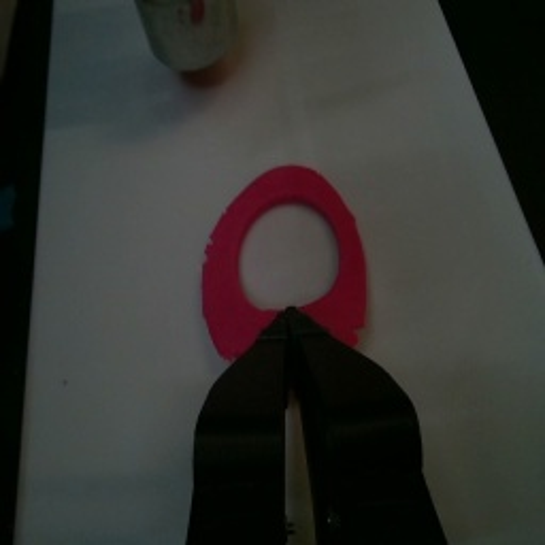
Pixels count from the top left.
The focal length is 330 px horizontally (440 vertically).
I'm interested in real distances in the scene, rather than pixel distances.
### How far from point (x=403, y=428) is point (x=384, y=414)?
Looks like 0.2 in.

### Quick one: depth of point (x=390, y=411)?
Approximately 2.9 in.

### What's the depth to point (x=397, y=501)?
2.6 in, roughly.

